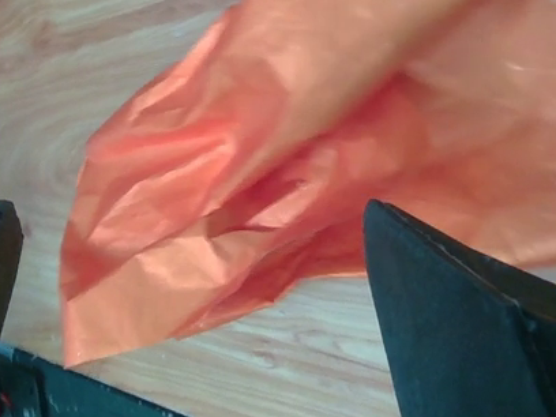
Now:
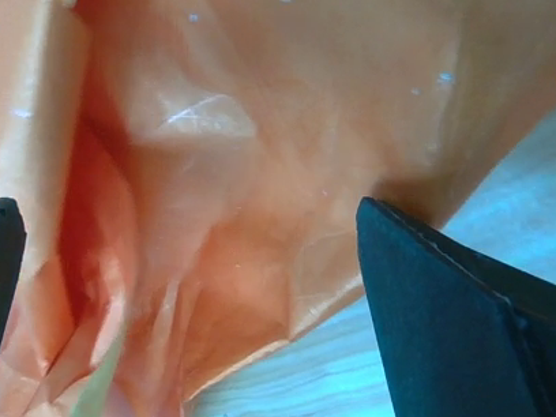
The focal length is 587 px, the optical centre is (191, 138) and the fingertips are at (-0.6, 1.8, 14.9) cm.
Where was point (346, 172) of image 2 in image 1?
out of view
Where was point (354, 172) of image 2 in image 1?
out of view
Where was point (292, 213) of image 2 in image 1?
[505, 183]
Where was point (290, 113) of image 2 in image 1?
out of view
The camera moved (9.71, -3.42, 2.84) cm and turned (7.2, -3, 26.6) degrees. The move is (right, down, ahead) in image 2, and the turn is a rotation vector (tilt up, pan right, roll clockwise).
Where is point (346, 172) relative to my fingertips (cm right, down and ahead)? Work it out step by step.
Same point in image 1: out of view, so can't triangulate
Estimated depth: about 15.6 cm
Right of the camera = (x - centre x) * depth / focal length = (346 - 191) * 15.6 / 587 = 4.1 cm
Down from the camera = (y - centre y) * depth / focal length = (172 - 138) * 15.6 / 587 = 0.9 cm
From the fingertips = (right, down, depth) - fingertips = (4.1, 0.9, 15.6) - (-0.6, 1.8, 14.9) = (4.7, -0.9, 0.7) cm
Would the fingertips close on that exact spot? maybe
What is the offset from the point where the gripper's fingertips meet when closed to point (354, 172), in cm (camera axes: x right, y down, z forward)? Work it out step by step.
Same point in image 1: out of view, so can't triangulate
Estimated depth: about 15.4 cm
Right of the camera = (x - centre x) * depth / focal length = (354 - 191) * 15.4 / 587 = 4.3 cm
Down from the camera = (y - centre y) * depth / focal length = (172 - 138) * 15.4 / 587 = 0.9 cm
From the fingertips = (right, down, depth) - fingertips = (4.3, 0.9, 15.4) - (-0.6, 1.8, 14.9) = (4.9, -0.9, 0.5) cm
Would the fingertips close on that exact spot? maybe
